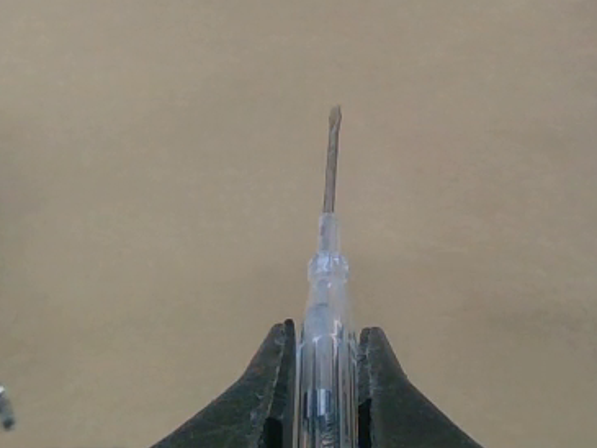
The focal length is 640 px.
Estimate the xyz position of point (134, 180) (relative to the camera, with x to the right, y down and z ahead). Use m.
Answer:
(-0.070, -0.018, 0.285)

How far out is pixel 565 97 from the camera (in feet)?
0.760

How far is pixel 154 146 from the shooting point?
283 mm

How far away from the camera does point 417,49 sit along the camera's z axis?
0.249 meters

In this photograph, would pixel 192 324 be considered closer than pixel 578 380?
No

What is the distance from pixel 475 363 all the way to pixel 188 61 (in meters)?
0.171

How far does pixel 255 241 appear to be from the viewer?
0.269m

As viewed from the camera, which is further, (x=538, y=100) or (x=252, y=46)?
(x=252, y=46)

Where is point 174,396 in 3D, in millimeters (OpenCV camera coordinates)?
(-53, 75, 280)

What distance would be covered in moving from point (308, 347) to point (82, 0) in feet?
0.739

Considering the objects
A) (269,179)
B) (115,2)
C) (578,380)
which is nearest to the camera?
(578,380)

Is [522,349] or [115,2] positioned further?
[115,2]

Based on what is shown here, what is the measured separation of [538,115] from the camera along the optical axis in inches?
9.22

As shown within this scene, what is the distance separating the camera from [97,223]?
291 mm

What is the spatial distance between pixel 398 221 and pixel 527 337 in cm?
6.7

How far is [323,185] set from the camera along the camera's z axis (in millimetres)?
260

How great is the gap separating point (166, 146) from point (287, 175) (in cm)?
5.6

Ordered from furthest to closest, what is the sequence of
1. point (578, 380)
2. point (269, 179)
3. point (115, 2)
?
point (115, 2) → point (269, 179) → point (578, 380)

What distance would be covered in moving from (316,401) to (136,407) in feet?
0.621

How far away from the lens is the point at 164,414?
28.1 cm

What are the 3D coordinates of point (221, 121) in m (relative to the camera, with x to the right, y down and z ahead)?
(-0.031, -0.042, 0.274)

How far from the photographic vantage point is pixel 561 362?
23.0 centimetres

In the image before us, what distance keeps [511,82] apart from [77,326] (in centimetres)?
21.1
